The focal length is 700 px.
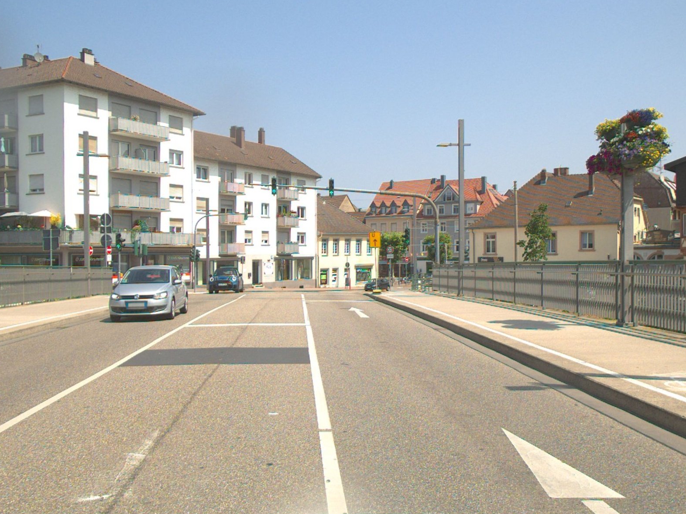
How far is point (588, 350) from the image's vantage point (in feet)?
35.5

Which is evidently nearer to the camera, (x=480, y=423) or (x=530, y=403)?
(x=480, y=423)

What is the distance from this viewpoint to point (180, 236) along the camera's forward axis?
60.2 m

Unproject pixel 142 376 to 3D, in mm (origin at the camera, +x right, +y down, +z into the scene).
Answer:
(-2673, 1514, 9444)

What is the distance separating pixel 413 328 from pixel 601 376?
7.97 m

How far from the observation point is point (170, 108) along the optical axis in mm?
60982

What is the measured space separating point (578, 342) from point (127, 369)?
286 inches

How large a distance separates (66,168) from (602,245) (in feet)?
155

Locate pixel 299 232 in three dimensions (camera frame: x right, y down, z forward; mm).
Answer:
(-4937, -2625, 80044)

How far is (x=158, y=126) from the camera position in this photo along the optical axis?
58339mm

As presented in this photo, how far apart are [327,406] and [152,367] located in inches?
157

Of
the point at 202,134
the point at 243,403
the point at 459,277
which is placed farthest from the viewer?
the point at 202,134

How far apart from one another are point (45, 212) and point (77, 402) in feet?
160

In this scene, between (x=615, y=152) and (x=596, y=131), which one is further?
(x=596, y=131)

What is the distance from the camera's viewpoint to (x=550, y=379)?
9.23 m

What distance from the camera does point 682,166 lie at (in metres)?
55.3

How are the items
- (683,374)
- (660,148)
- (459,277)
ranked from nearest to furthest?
1. (683,374)
2. (660,148)
3. (459,277)

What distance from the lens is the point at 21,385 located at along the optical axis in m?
9.01

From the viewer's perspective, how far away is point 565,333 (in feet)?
43.2

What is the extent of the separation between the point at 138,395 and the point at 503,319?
408 inches

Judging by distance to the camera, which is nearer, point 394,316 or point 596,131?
point 596,131

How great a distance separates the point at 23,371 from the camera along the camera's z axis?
10169mm

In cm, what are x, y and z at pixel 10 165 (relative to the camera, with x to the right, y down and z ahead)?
(-2518, -657, 5369)
